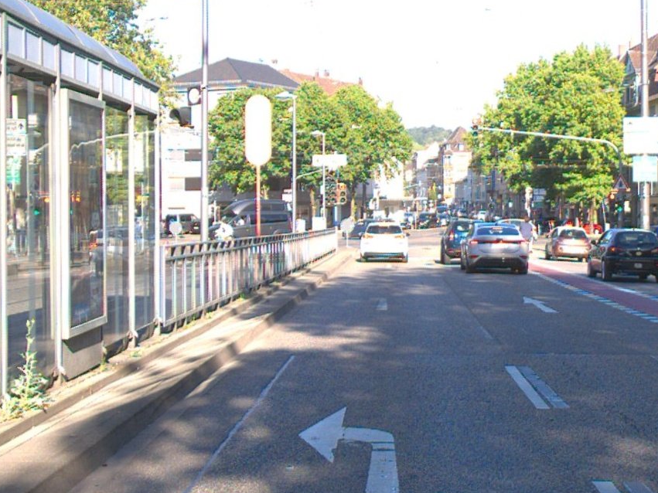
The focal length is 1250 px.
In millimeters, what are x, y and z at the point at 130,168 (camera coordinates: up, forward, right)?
(736, 12462, -1949)

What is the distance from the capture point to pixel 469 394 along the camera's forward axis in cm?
1131

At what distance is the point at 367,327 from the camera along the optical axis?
18656mm

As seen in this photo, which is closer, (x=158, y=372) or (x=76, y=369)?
(x=76, y=369)

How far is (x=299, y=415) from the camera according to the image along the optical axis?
1001cm

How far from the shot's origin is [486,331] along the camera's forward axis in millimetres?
17829

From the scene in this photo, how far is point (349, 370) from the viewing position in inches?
515

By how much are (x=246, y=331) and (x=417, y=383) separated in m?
4.58

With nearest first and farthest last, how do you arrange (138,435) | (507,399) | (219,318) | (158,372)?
1. (138,435)
2. (507,399)
3. (158,372)
4. (219,318)

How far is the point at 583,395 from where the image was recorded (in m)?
11.2

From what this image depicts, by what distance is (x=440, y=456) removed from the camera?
826cm

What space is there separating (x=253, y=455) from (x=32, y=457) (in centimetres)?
154

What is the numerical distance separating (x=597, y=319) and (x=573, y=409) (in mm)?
10339

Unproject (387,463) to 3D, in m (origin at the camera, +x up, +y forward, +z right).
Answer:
(-1.33, 8.06, 0.38)

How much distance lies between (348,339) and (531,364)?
11.4 feet

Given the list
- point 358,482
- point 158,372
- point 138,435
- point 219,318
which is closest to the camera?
point 358,482

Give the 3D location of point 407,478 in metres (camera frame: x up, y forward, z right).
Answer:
(-1.34, 7.60, 0.48)

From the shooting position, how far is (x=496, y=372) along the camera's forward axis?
505 inches

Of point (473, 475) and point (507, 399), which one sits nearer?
point (473, 475)

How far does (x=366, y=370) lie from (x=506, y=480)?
5722 millimetres

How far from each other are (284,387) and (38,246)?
329 centimetres

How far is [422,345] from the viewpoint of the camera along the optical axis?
15736mm

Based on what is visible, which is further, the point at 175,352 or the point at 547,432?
the point at 175,352
